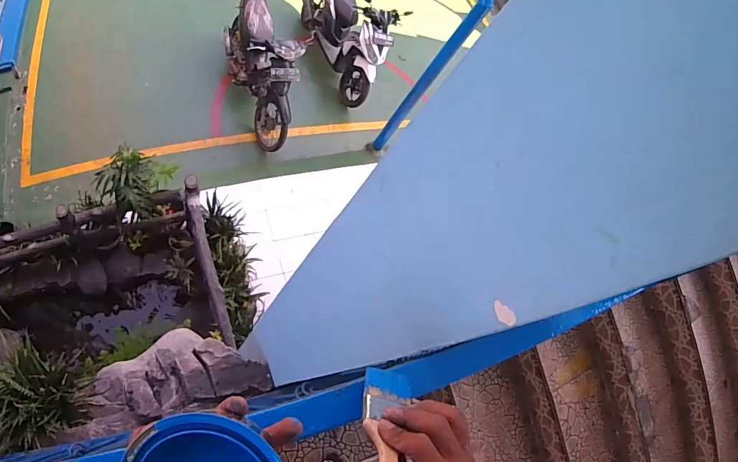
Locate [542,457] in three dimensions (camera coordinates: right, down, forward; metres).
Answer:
(0.686, 0.857, 1.459)

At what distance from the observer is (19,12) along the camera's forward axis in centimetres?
445.1

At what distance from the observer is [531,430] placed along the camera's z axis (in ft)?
4.879

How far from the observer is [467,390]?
58.14 inches

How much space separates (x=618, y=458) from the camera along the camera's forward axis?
1.443 meters

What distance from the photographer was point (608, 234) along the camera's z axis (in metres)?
0.244

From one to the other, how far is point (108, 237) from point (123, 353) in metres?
1.510

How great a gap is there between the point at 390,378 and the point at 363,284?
0.559ft

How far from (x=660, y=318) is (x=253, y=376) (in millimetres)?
1629

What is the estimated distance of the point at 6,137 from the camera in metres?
3.835

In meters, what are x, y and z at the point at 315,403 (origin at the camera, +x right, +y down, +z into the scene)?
(-0.052, 0.168, 0.409)

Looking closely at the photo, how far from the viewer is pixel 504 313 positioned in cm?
34.3

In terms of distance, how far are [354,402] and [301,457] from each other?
1.106m

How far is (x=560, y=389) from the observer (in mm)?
1437

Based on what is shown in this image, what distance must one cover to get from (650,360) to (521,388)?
57.9 centimetres

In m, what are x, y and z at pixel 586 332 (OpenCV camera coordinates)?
(0.853, 0.374, 1.548)

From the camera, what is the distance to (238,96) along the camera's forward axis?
502.6cm
